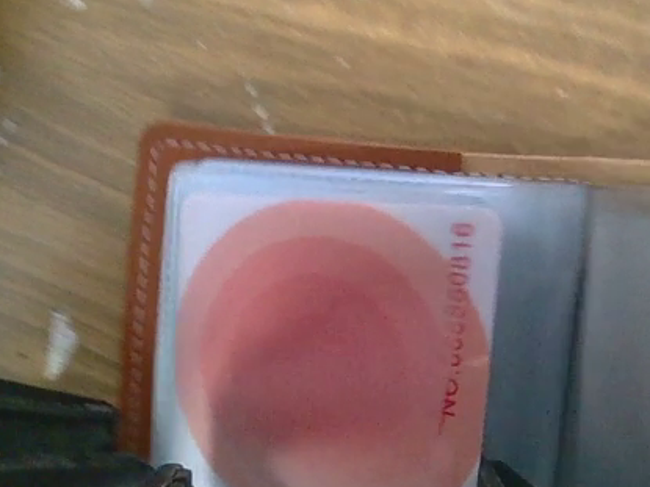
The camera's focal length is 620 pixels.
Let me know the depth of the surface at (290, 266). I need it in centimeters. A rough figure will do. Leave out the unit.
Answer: 10
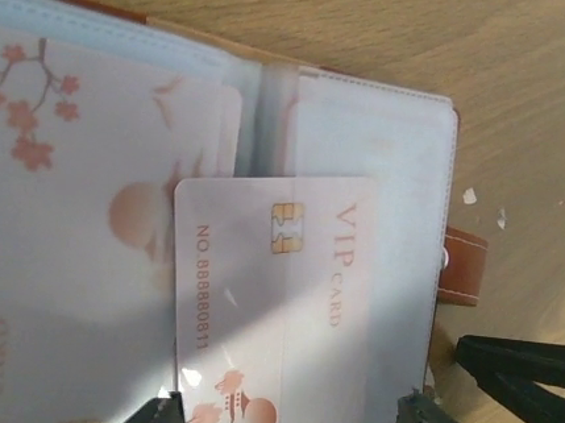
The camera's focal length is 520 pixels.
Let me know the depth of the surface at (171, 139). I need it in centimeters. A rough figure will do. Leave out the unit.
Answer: 10
